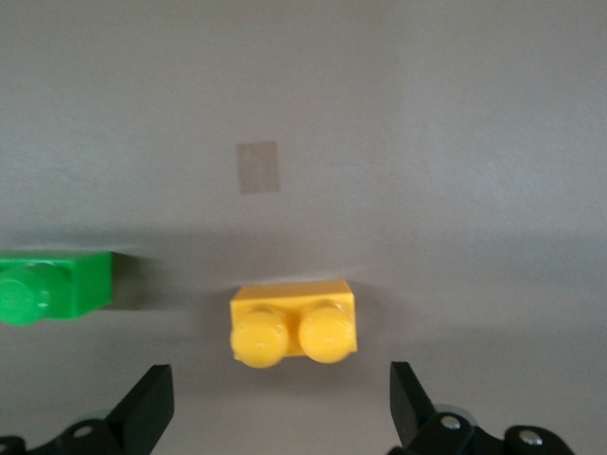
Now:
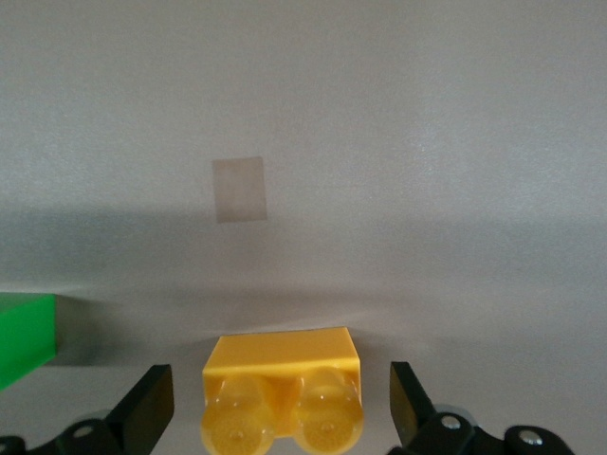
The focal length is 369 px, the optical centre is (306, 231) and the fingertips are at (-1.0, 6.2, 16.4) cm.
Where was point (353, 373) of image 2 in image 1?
[347, 305]
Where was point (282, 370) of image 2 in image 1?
[292, 302]
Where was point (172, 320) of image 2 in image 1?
[204, 273]
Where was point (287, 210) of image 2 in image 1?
[297, 184]
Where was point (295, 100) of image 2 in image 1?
[301, 95]
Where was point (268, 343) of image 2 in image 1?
[281, 288]
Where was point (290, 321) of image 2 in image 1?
[298, 274]
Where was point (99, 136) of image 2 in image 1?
[146, 124]
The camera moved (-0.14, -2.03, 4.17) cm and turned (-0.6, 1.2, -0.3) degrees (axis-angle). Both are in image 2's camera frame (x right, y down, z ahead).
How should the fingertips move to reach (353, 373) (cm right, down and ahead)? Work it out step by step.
In image 1: (347, 305)
Lens distortion: small
Without the rotation = (347, 305) rotated by (0.6, -1.2, 0.3) degrees = (339, 301)
Disparity in y = 301 - 373 = -72 px
Pixels from centre = 301 - 231 = 70 px
Depth = (focal length · move down - pixels from centre · move ahead) / disparity = (369 · (-2.03) - 70 · 4.17) / (-72) = (-749.07 - 291.9) / (-72) = -1040.97 / (-72) = 14.5 cm
Right of the camera = (x - centre x) · depth / focal length = (353 - 306) · 14.5 / 369 = 1.8 cm
Down from the camera = (y - centre y) · depth / focal length = (373 - 231) · 14.5 / 369 = 5.6 cm
From the fingertips = (right, down, depth) - fingertips = (1.8, 5.6, 14.5) - (-1.0, 6.2, 16.4) = (2.8, -0.6, -1.9) cm
Between the fingers? maybe
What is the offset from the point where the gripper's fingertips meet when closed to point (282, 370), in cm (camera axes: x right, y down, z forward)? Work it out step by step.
In image 1: (292, 302)
Lens distortion: small
Without the rotation = (292, 302) rotated by (0.6, -1.2, 0.3) degrees = (284, 298)
Disparity in y = 298 - 370 = -72 px
Pixels from centre = 298 - 231 = 67 px
Depth = (focal length · move down - pixels from centre · move ahead) / disparity = (369 · (-2.03) - 67 · 4.17) / (-72) = (-749.07 - 279.39) / (-72) = -1028.46 / (-72) = 14.3 cm
Right of the camera = (x - centre x) · depth / focal length = (282 - 306) · 14.3 / 369 = -0.9 cm
Down from the camera = (y - centre y) · depth / focal length = (370 - 231) · 14.3 / 369 = 5.4 cm
From the fingertips = (right, down, depth) - fingertips = (-0.9, 5.4, 14.3) - (-1.0, 6.2, 16.4) = (0.1, -0.8, -2.1) cm
Between the fingers? yes
